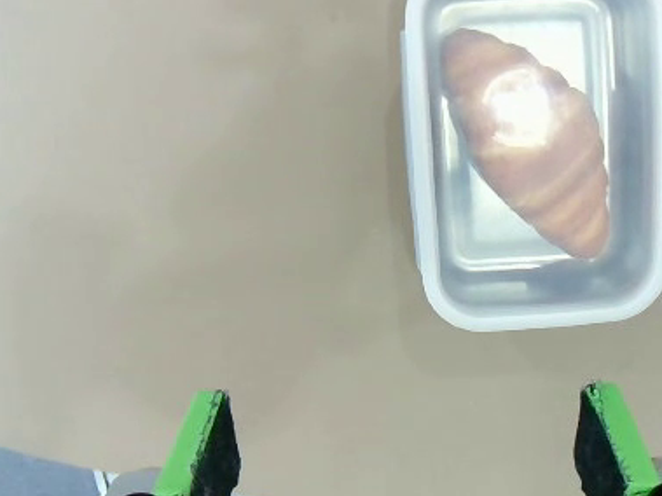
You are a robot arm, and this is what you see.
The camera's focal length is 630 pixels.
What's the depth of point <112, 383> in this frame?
17.2 in
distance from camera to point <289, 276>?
15.5 in
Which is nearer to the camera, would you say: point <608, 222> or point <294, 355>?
point <608, 222>
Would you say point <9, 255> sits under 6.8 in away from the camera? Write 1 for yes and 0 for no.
0
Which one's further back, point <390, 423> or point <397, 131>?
point <390, 423>
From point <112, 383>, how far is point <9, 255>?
4.7 in
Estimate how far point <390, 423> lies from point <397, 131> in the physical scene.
7.7 in
